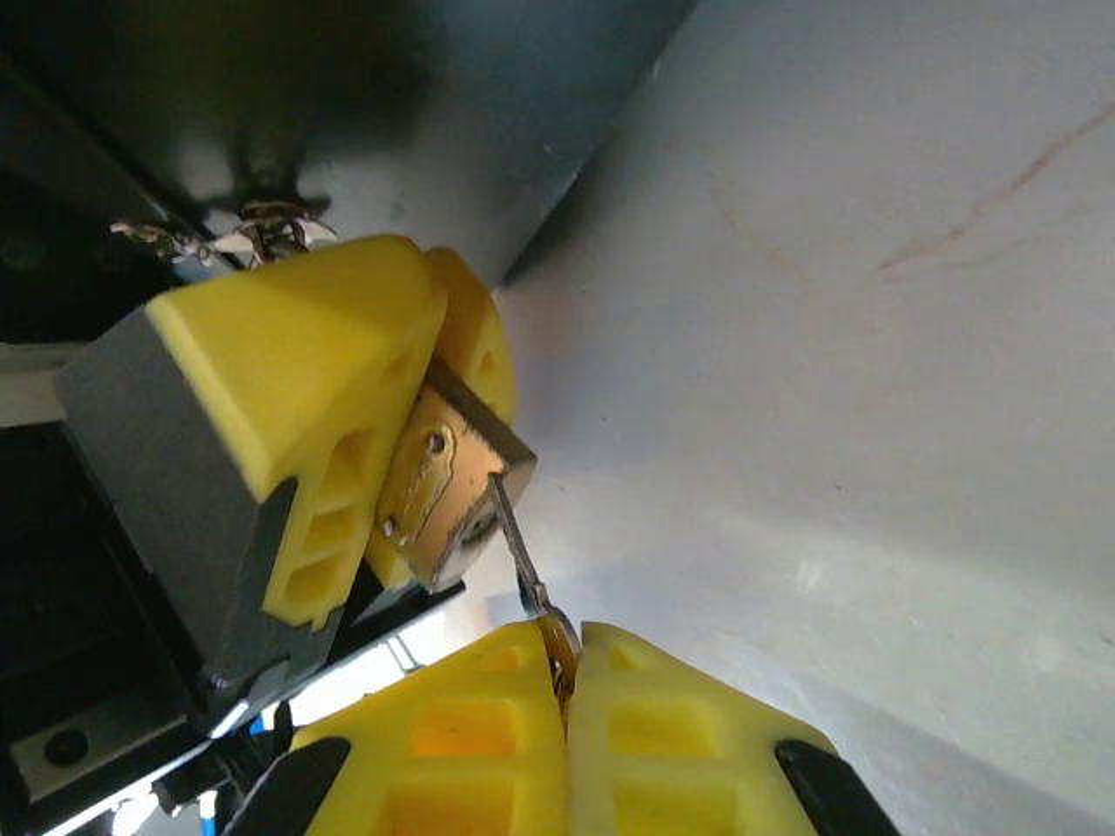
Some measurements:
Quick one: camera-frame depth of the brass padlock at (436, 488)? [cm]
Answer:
Looks like 10.7cm.
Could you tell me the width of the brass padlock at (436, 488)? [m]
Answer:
Looks like 0.020m.
